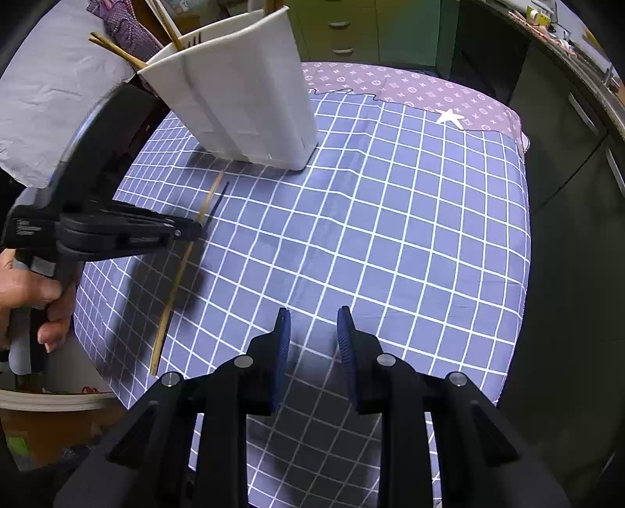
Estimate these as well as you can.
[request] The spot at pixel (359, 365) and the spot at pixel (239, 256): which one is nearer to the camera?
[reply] The spot at pixel (359, 365)
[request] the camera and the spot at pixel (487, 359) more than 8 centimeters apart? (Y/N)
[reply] Y
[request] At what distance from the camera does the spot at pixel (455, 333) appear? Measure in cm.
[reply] 16.2 centimeters
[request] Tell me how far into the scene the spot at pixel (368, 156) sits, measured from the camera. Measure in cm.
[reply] 22.4 centimeters
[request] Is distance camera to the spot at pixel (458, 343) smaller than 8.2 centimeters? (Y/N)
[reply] N
